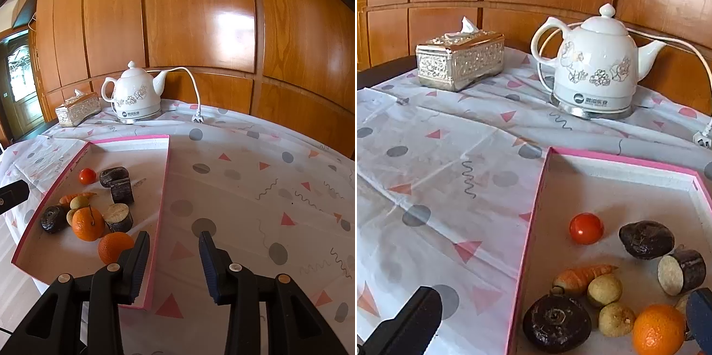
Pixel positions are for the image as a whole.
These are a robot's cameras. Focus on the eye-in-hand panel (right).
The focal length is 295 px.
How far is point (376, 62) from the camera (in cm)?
100.9
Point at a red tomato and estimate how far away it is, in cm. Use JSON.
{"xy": [586, 228], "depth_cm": 25.1}
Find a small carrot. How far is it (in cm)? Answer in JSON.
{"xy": [582, 276], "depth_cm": 21.6}
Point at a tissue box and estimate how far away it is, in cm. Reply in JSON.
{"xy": [460, 58], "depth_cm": 49.1}
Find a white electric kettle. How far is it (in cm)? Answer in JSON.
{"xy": [597, 70], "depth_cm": 43.0}
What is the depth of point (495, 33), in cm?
55.6
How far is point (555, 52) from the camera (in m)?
0.613
